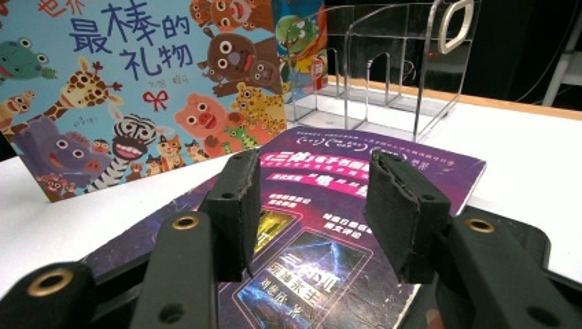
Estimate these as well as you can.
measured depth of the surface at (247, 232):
3.3 inches
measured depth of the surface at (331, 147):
10.2 inches
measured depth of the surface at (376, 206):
4.1 inches
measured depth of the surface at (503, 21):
52.0 inches
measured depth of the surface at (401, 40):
15.1 inches
